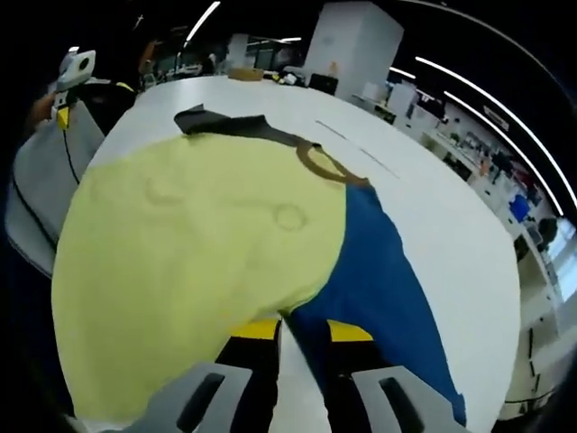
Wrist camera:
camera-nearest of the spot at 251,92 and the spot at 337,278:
The spot at 337,278.
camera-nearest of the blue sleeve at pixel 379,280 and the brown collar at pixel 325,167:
The blue sleeve.
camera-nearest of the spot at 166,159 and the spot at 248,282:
The spot at 248,282.
